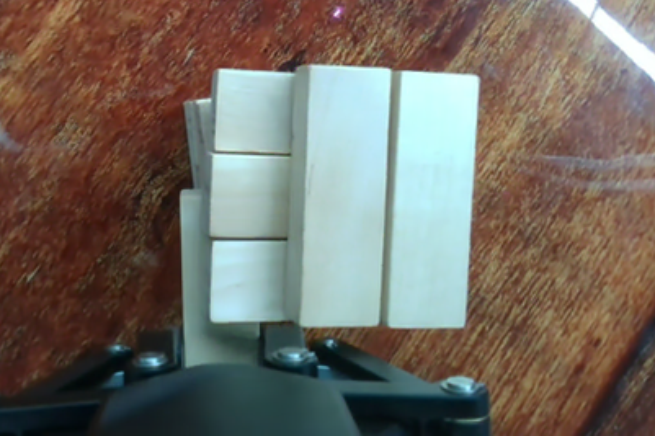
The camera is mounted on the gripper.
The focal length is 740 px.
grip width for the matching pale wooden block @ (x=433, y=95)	2.5 centimeters.
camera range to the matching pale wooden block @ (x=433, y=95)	21.8 centimeters.
